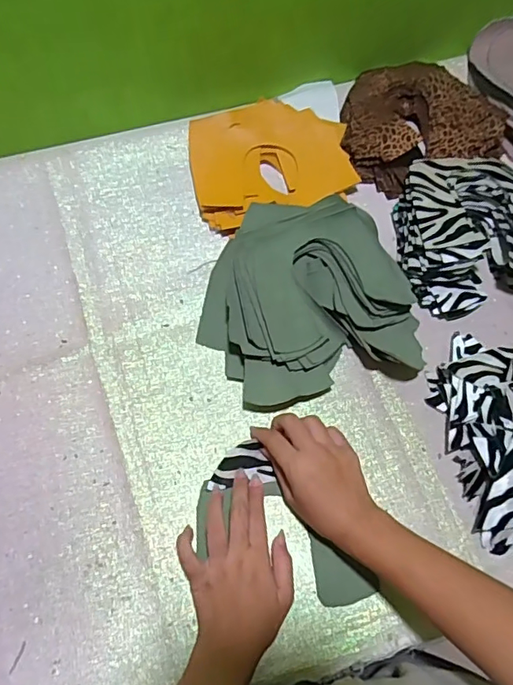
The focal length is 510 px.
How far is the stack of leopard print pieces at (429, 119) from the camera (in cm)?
64.0
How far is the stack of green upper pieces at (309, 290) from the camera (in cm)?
52.9
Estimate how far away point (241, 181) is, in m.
0.591
